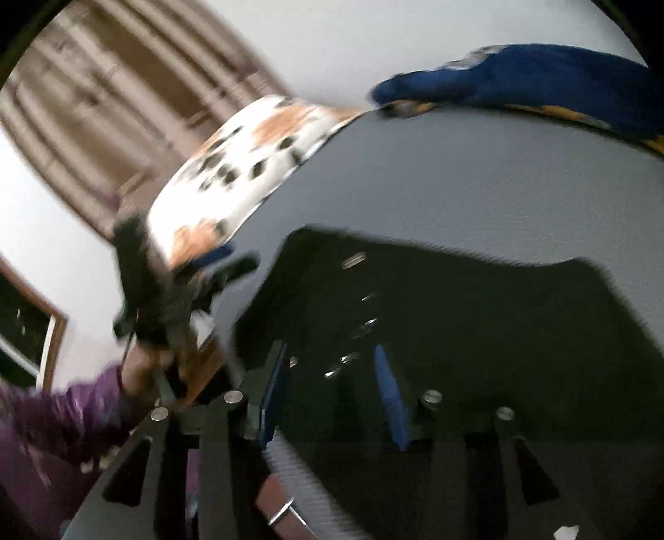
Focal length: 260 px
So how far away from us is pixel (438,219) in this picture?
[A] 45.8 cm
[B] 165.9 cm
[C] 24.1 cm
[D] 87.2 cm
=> [C]
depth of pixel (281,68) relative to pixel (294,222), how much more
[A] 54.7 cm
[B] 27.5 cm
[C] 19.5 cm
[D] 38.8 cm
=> [B]
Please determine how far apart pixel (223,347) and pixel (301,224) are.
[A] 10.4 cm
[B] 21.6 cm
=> [B]
